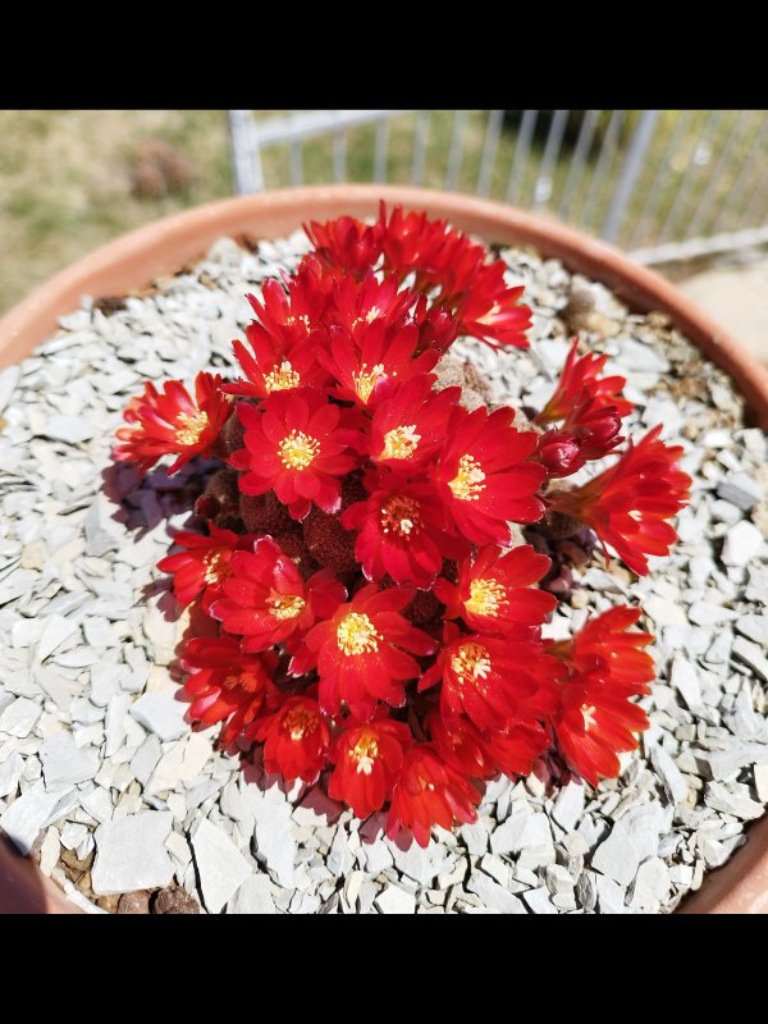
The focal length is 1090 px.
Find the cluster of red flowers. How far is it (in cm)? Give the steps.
Pixel: (402, 536)
Edges: (325, 224), (474, 818)
Span in the image = √((474 - 325)² + (818 - 224)²) = 612 px
Real span ≈ 16.6 cm
Distance from the camera = focal length × real span / span in the image = 1090 × 16.6 / 612 = 29.6 cm
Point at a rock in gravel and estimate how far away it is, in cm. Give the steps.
Pixel: (218, 865)
Edges: (206, 818), (220, 909)
Span in the image = √((220 - 206)² + (909 - 818)²) = 92 px
Real span ≈ 2.6 cm
Distance from the camera = focal length × real span / span in the image = 1090 × 2.6 / 92 = 30.8 cm
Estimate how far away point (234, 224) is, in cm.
44.7
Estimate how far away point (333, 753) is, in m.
0.30
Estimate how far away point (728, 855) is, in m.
0.32
